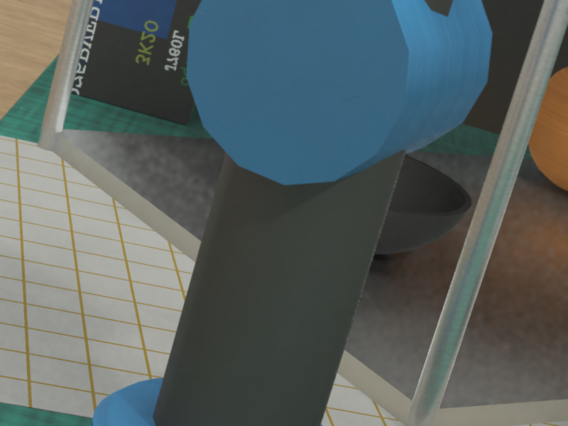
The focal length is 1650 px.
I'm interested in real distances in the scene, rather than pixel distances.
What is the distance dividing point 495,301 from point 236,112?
339 mm

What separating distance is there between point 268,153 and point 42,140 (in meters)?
0.394

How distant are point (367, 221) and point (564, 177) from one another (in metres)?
0.518

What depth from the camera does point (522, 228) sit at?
33.81 inches

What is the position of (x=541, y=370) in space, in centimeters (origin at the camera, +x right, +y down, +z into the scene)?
(10.4, 6.4, 66.7)

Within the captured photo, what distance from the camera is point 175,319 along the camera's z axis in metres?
0.638

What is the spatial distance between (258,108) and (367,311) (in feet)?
0.892

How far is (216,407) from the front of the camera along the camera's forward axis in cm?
44.8

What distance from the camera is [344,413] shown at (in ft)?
1.964

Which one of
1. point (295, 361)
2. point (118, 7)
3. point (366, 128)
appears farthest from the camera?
point (118, 7)

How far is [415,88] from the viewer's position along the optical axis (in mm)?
406

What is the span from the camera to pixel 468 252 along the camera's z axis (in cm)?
57.4

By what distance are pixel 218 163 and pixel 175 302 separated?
6.86 inches

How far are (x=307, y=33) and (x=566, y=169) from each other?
0.545m

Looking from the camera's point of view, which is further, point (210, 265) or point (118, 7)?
point (118, 7)

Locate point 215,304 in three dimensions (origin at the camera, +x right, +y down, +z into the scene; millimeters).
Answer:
(-18, 24, 444)

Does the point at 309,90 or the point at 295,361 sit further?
the point at 295,361

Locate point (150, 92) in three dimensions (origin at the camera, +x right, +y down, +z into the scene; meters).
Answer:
(-0.073, -0.066, 0.901)

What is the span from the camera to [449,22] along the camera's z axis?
1.404ft

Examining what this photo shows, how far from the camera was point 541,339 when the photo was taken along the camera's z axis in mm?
703

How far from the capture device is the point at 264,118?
16.39 inches

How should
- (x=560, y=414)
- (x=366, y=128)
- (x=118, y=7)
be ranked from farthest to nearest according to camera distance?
(x=118, y=7)
(x=560, y=414)
(x=366, y=128)
